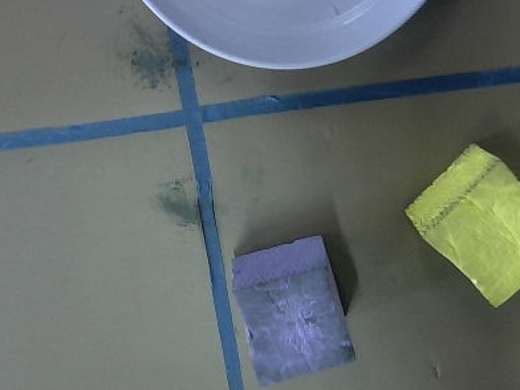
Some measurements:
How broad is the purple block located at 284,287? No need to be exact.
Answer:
Maybe 54 mm.
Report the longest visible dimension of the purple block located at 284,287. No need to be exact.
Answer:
Probably 78 mm.
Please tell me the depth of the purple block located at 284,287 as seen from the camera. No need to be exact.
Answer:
Its depth is about 342 mm.
